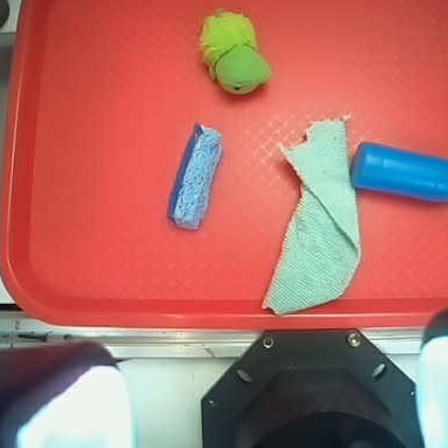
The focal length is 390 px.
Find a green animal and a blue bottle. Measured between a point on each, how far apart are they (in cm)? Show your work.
Green animal: pixel (233, 52), depth ≈ 29.7 cm
Blue bottle: pixel (420, 176), depth ≈ 28.5 cm
Offset across the image ≈ 17.0 cm
Depth offset = 29.7 - 28.5 = 1.2 cm
Distance = √(offset across the image² + depth offset²) = √(17.0² + 1.2²) = 17.0 cm
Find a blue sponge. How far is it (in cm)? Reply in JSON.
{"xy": [196, 176], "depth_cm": 29.1}
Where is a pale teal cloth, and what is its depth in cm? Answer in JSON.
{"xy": [320, 222], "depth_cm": 29.6}
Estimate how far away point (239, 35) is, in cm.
30.1
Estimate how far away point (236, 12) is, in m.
0.32
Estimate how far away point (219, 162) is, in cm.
31.0
